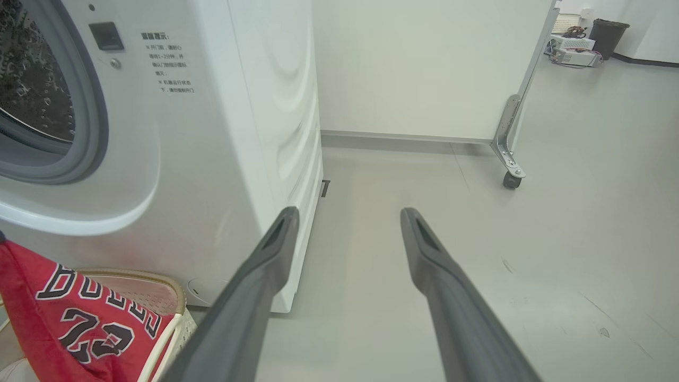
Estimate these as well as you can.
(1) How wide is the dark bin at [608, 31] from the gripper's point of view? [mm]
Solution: About 238 mm
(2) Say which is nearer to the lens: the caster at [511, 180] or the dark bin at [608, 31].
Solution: The caster
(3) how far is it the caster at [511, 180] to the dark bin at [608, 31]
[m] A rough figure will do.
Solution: About 2.41 m
